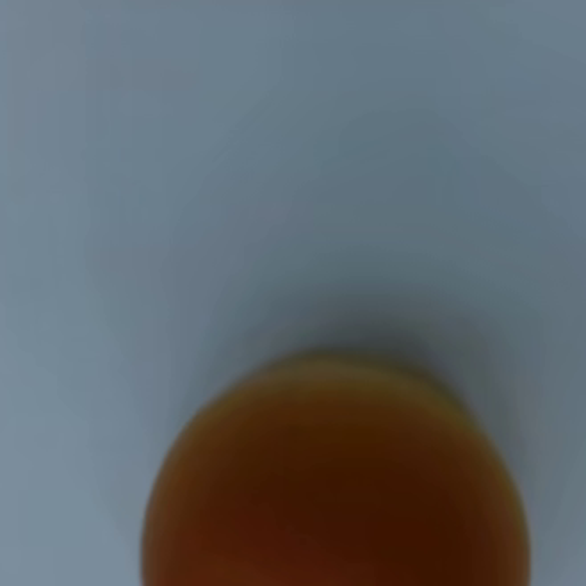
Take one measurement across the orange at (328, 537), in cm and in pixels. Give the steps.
True size ≈ 6.6 cm
Edges: (143, 537), (526, 537)
Size in pixels = 526 - 143 = 383 px
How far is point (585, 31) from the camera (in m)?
0.196
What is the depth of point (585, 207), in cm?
20.3
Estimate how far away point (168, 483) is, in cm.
18.9
